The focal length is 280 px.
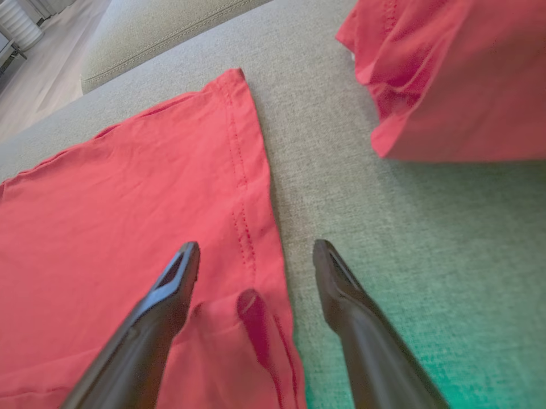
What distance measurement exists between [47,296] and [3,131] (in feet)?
6.594

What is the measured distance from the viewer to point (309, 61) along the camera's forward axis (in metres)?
0.172

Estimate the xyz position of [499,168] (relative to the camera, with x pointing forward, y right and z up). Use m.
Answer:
(0.104, 0.080, 0.013)

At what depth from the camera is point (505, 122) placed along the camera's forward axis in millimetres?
72

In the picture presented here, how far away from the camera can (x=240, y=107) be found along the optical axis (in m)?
0.155

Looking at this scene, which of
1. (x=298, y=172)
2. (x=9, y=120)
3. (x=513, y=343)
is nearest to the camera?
(x=513, y=343)

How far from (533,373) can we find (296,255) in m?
0.075

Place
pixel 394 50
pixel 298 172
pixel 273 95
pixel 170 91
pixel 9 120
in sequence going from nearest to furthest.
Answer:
pixel 394 50 → pixel 298 172 → pixel 273 95 → pixel 170 91 → pixel 9 120

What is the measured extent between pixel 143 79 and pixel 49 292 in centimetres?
19.2

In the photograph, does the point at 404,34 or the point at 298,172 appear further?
the point at 298,172

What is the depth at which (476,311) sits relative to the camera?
0.084 meters

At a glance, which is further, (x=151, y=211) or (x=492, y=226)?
(x=151, y=211)

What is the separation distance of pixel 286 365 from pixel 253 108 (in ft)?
0.399

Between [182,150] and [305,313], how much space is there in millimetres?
110

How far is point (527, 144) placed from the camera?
0.073 meters

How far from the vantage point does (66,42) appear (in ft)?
6.561

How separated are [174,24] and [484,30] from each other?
447 millimetres

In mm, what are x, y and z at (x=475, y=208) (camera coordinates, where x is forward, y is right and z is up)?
(99, 69, -1)

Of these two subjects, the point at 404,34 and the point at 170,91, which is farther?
the point at 170,91

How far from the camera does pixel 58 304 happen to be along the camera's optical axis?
0.416 feet

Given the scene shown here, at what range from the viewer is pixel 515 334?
79mm

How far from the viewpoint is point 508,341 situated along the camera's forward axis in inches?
3.07

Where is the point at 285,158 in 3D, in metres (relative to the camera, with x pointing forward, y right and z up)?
(0.134, 0.005, 0.022)
